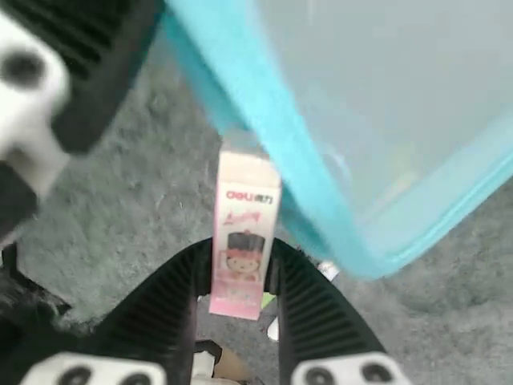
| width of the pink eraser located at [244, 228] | 1.8 cm |
